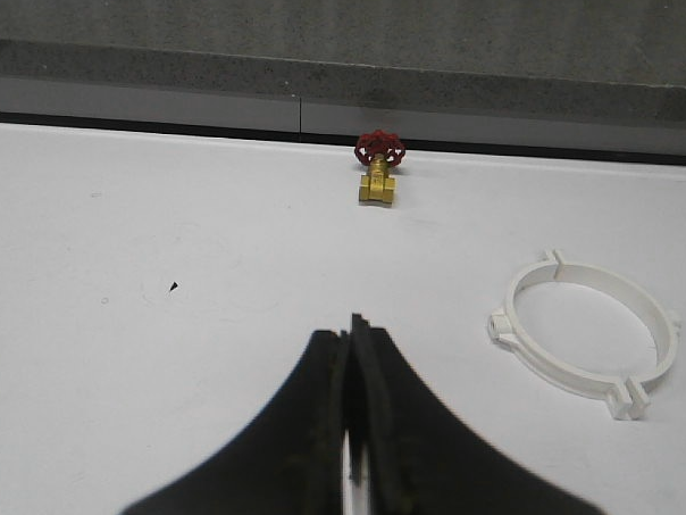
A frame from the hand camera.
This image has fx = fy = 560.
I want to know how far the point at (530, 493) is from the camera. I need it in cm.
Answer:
Roughly 6.4cm.
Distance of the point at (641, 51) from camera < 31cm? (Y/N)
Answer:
N.
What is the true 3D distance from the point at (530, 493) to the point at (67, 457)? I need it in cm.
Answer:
Roughly 35.5cm.
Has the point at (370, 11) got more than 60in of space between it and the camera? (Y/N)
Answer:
N.
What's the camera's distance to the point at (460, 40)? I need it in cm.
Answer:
Roughly 61.5cm.
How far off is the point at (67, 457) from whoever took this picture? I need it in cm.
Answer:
Roughly 34.9cm.
